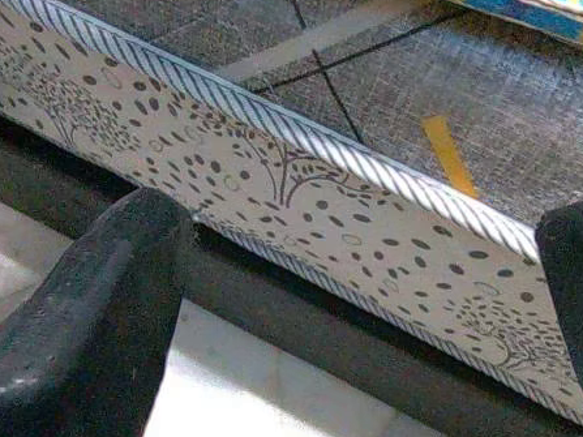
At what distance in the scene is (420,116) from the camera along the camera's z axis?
0.555 ft

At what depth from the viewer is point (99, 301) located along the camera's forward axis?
0.066m

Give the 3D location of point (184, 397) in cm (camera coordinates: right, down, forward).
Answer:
(-10.2, 17.2, 53.0)

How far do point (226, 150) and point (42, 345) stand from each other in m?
0.177

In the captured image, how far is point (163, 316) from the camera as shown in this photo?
86 mm

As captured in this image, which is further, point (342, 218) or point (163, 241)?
point (342, 218)

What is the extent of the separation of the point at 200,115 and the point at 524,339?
0.559 feet

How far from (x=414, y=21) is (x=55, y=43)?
154 mm

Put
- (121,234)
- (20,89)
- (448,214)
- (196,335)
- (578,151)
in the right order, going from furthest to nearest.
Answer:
1. (196,335)
2. (20,89)
3. (448,214)
4. (578,151)
5. (121,234)

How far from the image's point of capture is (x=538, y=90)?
0.493ft

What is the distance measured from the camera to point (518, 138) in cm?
16.0

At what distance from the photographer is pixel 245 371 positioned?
543 mm

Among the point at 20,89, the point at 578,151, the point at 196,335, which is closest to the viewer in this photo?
the point at 578,151

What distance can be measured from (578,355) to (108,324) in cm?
7.3

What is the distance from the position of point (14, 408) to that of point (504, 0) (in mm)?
144

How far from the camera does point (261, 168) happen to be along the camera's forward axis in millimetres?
230

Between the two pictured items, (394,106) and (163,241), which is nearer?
(163,241)

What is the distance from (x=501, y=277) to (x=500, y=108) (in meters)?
0.072

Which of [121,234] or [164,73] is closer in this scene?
[121,234]

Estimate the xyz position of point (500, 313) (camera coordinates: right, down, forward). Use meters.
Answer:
(0.089, 0.040, 0.223)

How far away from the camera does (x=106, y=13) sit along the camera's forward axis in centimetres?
20.3

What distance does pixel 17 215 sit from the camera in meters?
0.600

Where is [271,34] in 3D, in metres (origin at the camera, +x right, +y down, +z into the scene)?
(-0.006, -0.061, 0.175)
